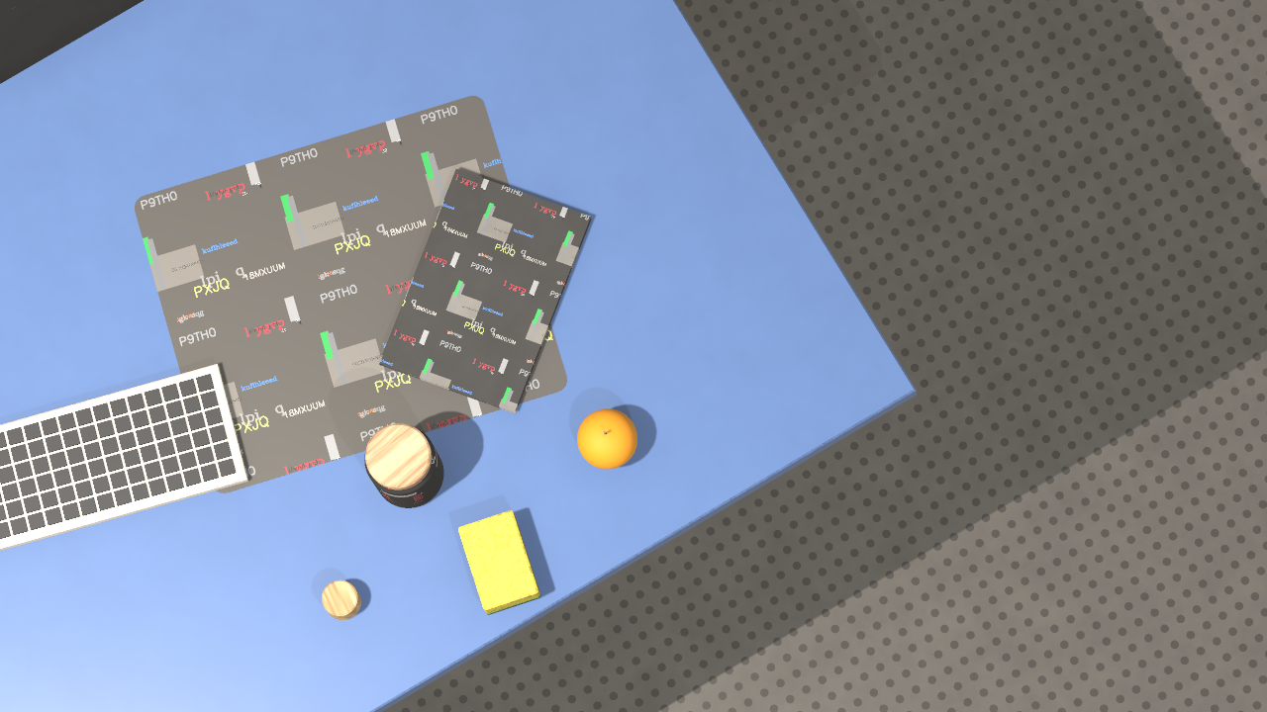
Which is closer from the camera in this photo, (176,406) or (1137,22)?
(176,406)

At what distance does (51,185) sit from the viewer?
16.556 feet

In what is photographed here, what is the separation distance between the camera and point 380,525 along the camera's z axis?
4.945 metres

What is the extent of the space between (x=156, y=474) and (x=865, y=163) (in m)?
1.231

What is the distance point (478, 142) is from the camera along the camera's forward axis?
502.4cm

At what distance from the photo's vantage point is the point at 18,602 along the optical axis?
16.252 ft

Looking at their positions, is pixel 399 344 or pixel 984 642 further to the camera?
pixel 984 642

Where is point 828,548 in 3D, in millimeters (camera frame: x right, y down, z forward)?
(237, 235, 5727)

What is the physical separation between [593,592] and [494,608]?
85.0 cm

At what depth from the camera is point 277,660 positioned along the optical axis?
4.922 meters

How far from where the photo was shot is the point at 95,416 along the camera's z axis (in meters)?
4.972

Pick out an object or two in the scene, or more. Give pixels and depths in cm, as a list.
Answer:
- keyboard [117,456]: 496.1 cm
- sponge [499,563]: 489.2 cm

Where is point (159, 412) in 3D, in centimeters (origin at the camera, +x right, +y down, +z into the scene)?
(-50.1, 6.0, 496.8)

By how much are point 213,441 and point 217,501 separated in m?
0.064

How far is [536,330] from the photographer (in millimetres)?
4967

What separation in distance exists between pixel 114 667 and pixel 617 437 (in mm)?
583

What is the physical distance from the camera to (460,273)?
4985 millimetres
